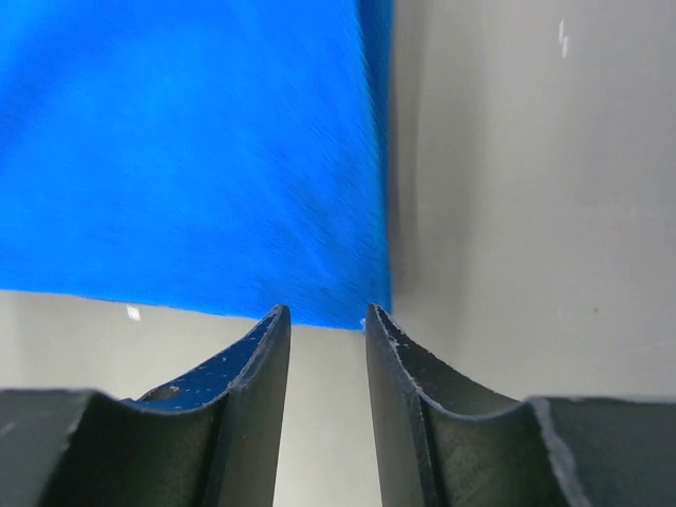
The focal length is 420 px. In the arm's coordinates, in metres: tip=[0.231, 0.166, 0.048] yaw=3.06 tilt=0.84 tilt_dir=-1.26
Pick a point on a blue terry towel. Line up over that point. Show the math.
Blue terry towel: at (193, 150)
Where the gripper would land: (360, 295)
Error right in the picture ~ -0.084 m
Error up in the picture ~ 0.065 m
Picture right, in the arm's axes = (cos(yaw), sin(yaw)) = (cos(3.06), sin(3.06)) = (-0.997, 0.082)
Picture up, in the arm's axes = (-sin(yaw), cos(yaw)) = (-0.082, -0.997)
Move = error right * picture right + error up * picture up = -0.084 * (-0.997, 0.082) + 0.065 * (-0.082, -0.997) = (0.078, -0.072) m
New position = tip + move = (0.231, 0.166) + (0.078, -0.072) = (0.309, 0.094) m
Length of the move = sqrt(0.078**2 + (-0.072)**2) = 0.106 m
Lined up before the move (within 0.02 m)? 0.106 >= 0.02, so no
